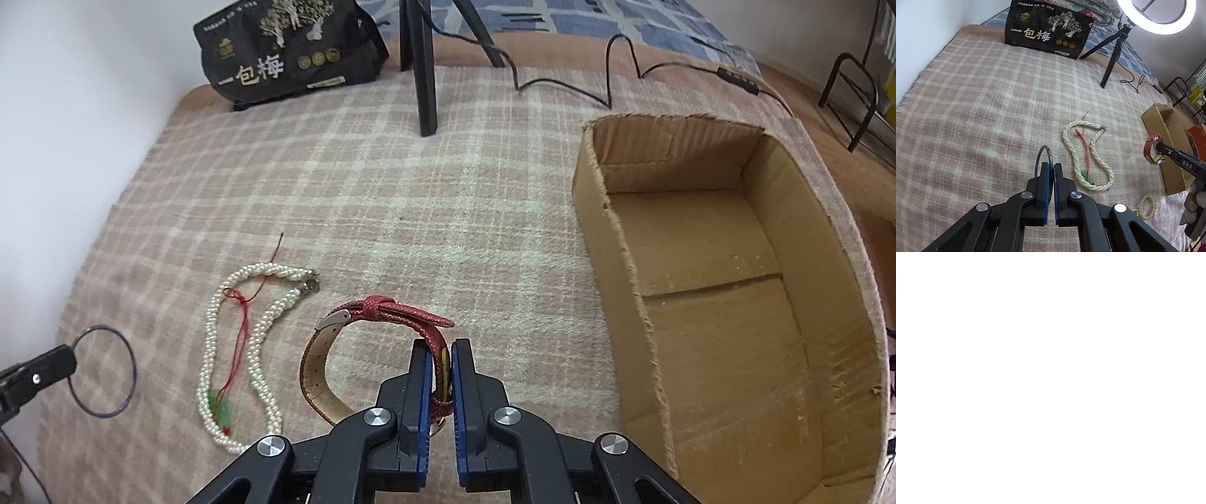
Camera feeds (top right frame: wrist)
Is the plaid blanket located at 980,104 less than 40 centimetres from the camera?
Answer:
Yes.
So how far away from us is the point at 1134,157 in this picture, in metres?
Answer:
Roughly 0.276 metres.
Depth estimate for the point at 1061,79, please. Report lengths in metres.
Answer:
Roughly 0.330 metres.
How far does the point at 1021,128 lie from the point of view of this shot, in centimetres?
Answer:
Roughly 23.2 centimetres.
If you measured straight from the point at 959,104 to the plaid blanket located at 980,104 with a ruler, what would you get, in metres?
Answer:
Roughly 0.041 metres.
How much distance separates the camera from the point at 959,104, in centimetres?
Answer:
Roughly 21.4 centimetres.
